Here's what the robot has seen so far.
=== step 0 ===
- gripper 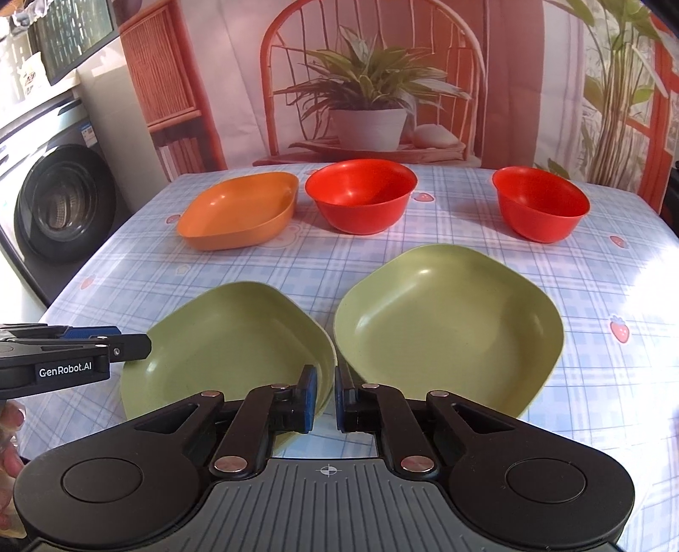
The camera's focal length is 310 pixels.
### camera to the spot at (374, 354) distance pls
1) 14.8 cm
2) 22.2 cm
2

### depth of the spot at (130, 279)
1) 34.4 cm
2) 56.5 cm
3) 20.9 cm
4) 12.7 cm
1

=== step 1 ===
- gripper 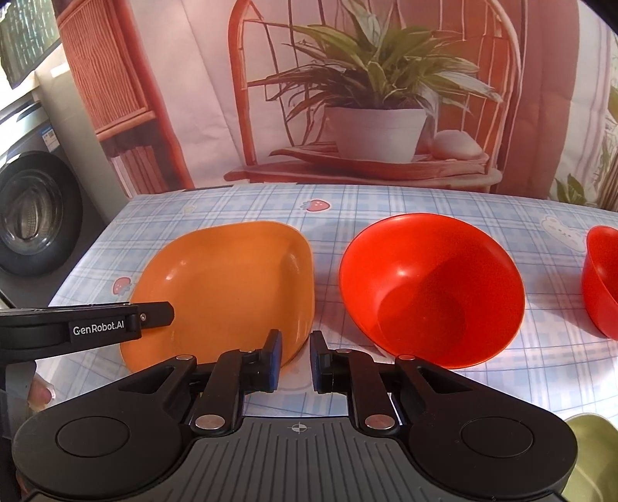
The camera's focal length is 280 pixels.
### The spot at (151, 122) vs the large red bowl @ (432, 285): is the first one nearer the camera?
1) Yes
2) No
2

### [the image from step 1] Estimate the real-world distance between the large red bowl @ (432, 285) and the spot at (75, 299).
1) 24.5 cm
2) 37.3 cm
2

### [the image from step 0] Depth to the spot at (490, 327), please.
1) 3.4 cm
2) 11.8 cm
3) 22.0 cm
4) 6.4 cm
3

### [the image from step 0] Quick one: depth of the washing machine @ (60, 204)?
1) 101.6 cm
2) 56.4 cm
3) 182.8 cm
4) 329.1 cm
1

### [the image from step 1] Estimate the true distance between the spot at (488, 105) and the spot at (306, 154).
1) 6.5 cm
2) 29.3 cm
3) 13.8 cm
2

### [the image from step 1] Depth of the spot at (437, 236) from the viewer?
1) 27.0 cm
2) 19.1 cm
2

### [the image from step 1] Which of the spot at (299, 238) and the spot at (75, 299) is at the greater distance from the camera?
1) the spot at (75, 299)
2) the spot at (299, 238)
1

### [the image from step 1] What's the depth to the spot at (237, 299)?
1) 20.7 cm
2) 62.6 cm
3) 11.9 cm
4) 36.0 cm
1

